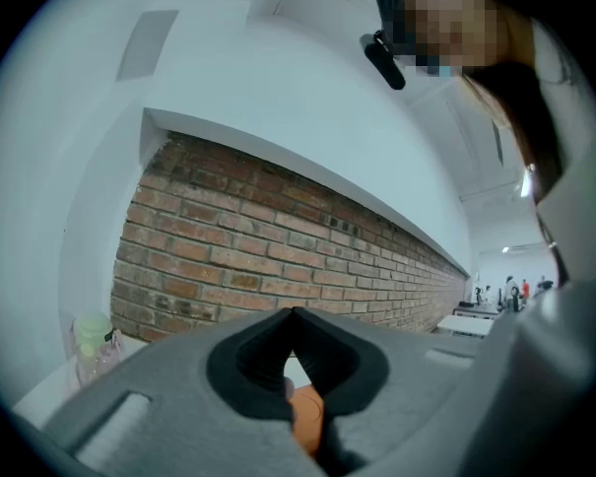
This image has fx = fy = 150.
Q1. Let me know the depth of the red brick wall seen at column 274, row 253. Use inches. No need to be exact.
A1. 20 inches

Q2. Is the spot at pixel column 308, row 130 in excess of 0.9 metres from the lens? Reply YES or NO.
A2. NO

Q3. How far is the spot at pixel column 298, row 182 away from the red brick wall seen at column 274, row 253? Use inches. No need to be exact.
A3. 12 inches

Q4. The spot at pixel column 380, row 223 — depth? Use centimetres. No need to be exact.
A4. 78 centimetres

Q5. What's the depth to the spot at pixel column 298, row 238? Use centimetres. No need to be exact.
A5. 55 centimetres

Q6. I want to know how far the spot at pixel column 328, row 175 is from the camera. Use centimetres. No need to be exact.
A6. 49 centimetres

